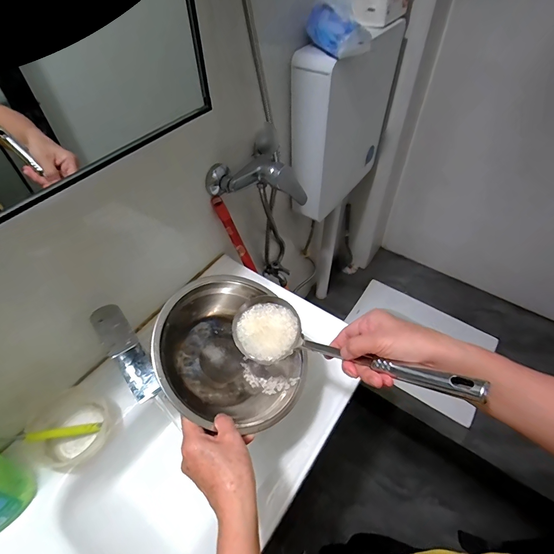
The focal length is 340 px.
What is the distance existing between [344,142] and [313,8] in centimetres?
36.6

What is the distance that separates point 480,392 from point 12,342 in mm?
784

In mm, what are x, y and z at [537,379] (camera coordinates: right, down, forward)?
(240, 95, 310)

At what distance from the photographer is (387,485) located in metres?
1.134

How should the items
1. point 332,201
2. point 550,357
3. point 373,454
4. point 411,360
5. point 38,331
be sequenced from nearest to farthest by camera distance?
point 411,360, point 38,331, point 332,201, point 373,454, point 550,357

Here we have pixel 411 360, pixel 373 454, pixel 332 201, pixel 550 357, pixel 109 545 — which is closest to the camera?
pixel 411 360

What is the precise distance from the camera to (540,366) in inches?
52.30

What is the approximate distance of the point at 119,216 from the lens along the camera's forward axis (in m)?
0.769

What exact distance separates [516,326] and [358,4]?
131.0cm

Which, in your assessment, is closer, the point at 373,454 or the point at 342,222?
the point at 373,454

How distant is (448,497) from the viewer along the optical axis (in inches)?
42.96

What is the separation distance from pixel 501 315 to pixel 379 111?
3.266 ft

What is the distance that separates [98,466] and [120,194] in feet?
1.761

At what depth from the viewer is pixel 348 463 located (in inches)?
45.91

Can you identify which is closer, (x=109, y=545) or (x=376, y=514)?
(x=109, y=545)

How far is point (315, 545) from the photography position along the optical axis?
105.2cm

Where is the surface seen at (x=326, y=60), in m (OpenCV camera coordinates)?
(0.097, -0.422, 0.657)

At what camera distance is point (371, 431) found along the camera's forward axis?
4.017 feet

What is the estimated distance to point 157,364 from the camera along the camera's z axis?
0.395 metres

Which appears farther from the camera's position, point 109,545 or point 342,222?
point 342,222

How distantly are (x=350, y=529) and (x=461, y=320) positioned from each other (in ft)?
2.898

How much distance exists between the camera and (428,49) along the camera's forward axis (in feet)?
3.450

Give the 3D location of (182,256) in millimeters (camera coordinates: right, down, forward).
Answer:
(-232, -50, 825)
